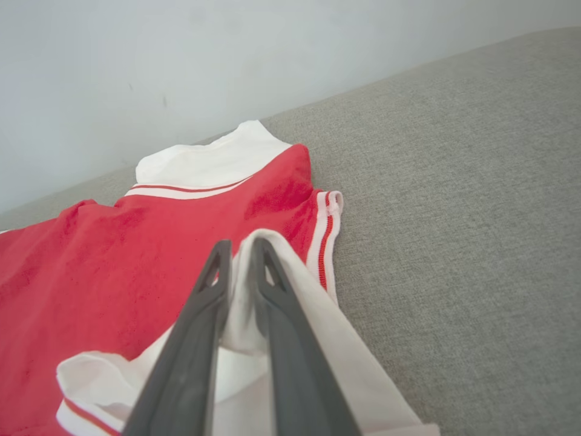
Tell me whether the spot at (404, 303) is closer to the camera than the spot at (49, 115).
Yes
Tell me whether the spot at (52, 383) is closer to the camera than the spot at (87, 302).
Yes
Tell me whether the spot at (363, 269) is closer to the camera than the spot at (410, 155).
Yes
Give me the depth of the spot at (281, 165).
191 millimeters
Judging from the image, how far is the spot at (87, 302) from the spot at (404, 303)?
185 millimeters
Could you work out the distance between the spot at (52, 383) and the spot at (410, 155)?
260 millimeters
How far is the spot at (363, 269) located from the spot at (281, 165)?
82 millimeters
